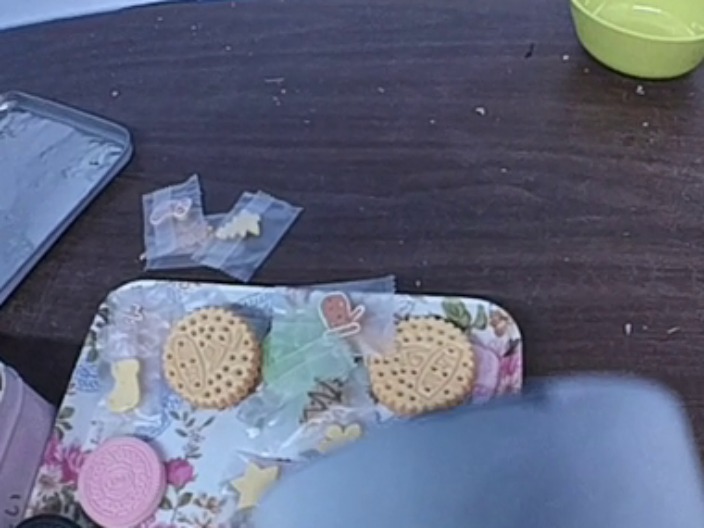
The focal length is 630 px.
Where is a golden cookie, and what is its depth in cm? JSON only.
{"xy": [427, 373], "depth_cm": 26.9}
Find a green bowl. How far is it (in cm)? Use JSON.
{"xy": [649, 17], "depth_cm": 41.5}
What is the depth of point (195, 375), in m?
0.28
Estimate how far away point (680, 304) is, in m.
0.29
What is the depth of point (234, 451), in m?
0.26
